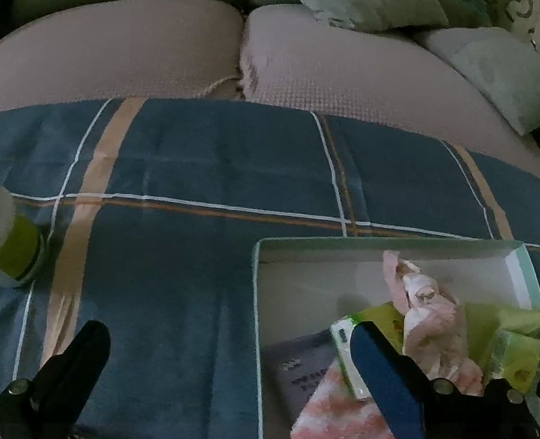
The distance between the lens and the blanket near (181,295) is 17.9 centimetres.
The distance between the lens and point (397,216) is 24.8 centimetres.
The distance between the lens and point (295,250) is 19.2 centimetres.
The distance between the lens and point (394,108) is 38.4 centimetres.
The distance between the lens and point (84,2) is 53.6 centimetres.
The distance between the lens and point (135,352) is 15.4 centimetres.
